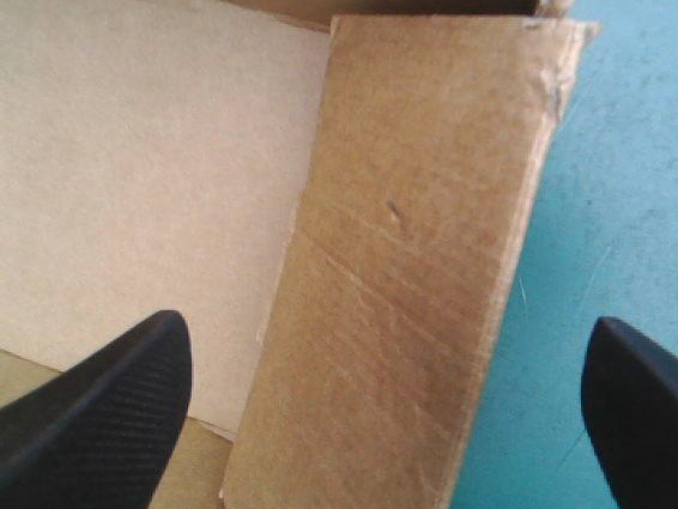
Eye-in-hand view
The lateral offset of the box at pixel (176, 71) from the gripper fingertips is 3.5 inches left.
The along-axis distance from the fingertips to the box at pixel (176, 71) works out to 5.9 inches.
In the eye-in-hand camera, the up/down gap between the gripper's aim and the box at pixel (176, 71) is 1.4 inches up.
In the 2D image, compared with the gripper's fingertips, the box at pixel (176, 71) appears higher.
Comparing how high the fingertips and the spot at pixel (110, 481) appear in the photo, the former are higher.
